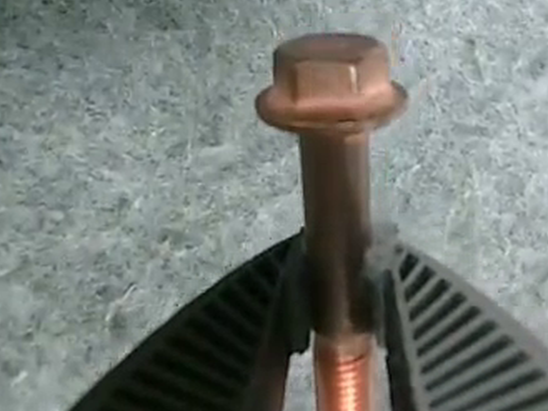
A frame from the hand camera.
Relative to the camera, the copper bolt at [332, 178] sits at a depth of 11 centimetres.
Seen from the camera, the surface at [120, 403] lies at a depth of 9 centimetres.
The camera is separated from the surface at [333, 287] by 12 centimetres.
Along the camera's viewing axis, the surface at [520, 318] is 22 centimetres out.
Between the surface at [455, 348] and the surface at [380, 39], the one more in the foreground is the surface at [455, 348].
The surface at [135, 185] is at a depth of 19 centimetres.
